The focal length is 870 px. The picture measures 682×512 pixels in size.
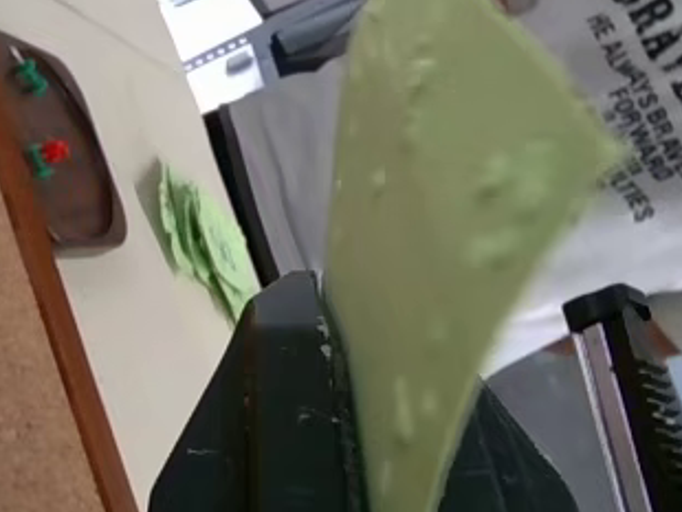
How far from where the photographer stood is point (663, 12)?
82.1 centimetres

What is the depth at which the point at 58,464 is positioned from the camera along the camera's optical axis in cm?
25.1

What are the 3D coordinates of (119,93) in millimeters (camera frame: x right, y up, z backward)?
(-121, 89, -461)

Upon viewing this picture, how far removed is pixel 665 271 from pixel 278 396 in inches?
33.14

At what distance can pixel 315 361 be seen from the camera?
74 millimetres

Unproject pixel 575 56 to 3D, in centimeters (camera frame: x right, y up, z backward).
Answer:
(21.6, 18.7, -82.9)

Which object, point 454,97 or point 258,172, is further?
point 258,172

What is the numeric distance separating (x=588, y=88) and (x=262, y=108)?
0.31 m

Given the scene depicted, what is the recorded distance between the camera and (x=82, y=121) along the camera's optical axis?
370 millimetres

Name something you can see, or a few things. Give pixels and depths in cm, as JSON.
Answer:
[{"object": "green pushpin", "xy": [29, 82], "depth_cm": 32.1}, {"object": "red pushpin", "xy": [47, 154], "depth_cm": 31.8}]

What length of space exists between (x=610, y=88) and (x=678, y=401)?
26.40 inches

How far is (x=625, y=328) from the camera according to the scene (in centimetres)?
20.7

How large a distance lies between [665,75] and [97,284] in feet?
2.07

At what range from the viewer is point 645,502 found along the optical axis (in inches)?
7.35

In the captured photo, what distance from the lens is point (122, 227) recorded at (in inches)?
14.69

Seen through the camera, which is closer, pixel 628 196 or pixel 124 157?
pixel 124 157

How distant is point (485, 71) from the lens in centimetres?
7.1

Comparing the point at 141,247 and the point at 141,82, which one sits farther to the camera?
the point at 141,82
